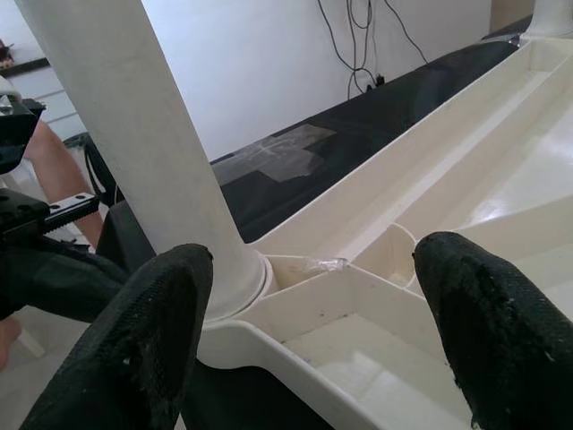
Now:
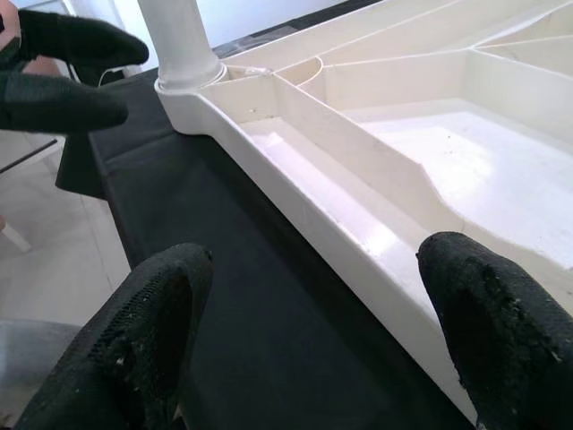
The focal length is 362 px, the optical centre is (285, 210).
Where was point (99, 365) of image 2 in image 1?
on the gripper
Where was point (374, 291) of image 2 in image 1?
out of view
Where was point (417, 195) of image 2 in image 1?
hidden
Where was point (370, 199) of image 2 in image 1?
hidden
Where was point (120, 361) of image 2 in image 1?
on the gripper
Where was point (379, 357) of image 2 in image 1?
out of view
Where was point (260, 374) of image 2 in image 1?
out of view
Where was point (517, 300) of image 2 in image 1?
on the gripper
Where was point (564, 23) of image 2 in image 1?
out of view
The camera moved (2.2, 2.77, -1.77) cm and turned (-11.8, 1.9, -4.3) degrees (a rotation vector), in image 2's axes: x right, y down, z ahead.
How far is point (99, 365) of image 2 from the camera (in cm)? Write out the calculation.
Match in image 1: it moves with the camera, so can't triangulate
Depth ≈ 5.8 cm
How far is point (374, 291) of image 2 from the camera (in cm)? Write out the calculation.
Match in image 1: out of view, so can't triangulate
Depth ≈ 14.6 cm
